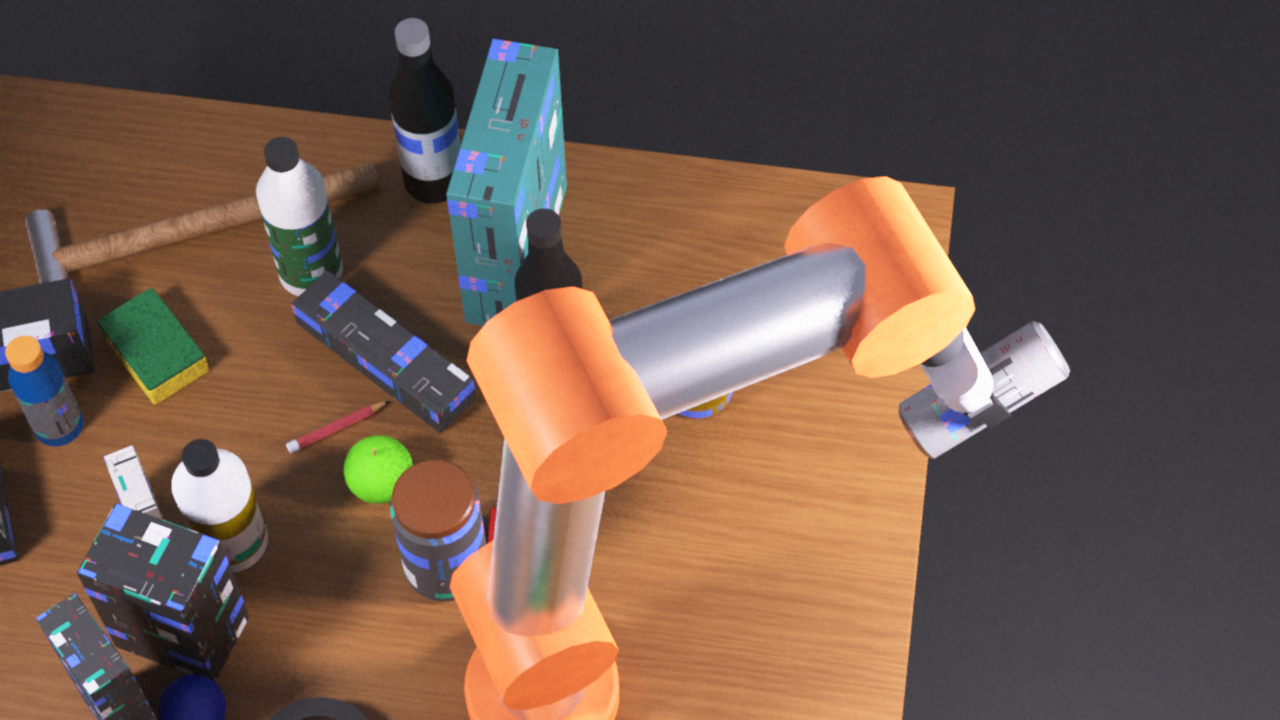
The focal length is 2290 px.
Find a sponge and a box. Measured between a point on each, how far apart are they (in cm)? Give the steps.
Sponge: at (153, 345), depth ≈ 211.9 cm
Box: at (384, 351), depth ≈ 210.6 cm
Offset in the image plane ≈ 21.5 cm
Depth offset = 211.9 − 210.6 = 1.3 cm
Total distance = √(offset in the image plane² + depth offset²) = √(21.5² + 1.3²) = 21.5 cm
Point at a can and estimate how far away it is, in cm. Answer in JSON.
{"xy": [1013, 385], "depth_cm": 182.2}
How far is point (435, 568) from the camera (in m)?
1.956
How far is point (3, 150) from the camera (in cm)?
226.9
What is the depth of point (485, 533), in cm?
205.5
